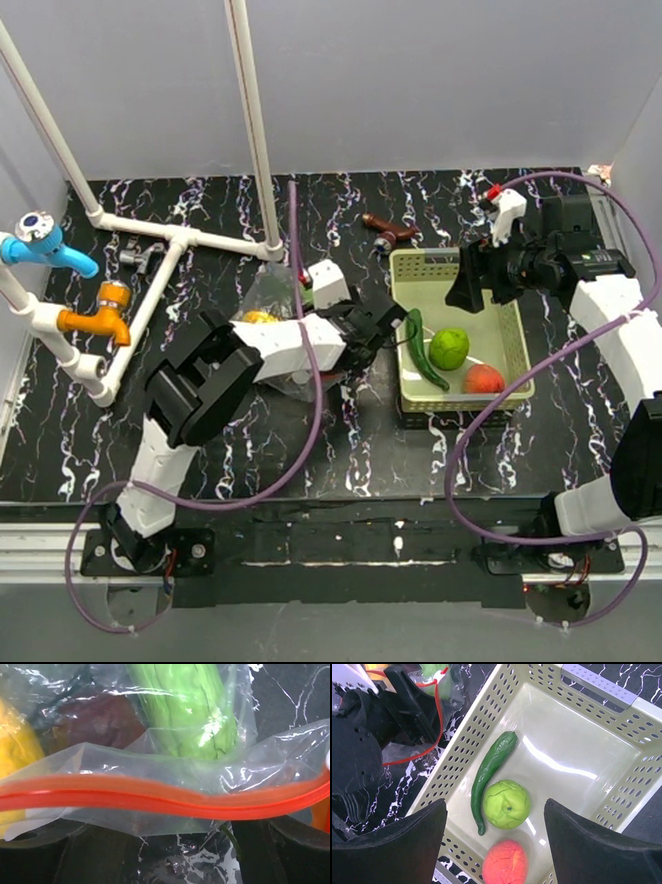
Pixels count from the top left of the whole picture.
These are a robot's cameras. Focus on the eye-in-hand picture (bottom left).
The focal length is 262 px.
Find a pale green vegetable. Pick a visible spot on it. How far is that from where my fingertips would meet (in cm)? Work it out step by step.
Where the fingertips would meet: at (178, 790), depth ≈ 14.9 cm
Pale green vegetable: at (181, 684), depth ≈ 14.5 cm
Forward = object depth − fingertip depth = 14.5 − 14.9 = -0.4 cm
Right of the fingertips ≈ 0.2 cm
Down from the fingertips ≈ -5.9 cm
Straight-line distance = √(forward² + right² + down²) = √((-0.4)² + 0.2² + (-5.9)²) = 5.9 cm
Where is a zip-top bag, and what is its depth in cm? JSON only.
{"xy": [269, 750], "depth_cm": 15.8}
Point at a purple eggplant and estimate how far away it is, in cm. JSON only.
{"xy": [97, 720], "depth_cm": 15.0}
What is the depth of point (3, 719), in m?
0.14
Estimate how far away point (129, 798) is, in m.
0.09
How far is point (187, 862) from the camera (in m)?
0.15
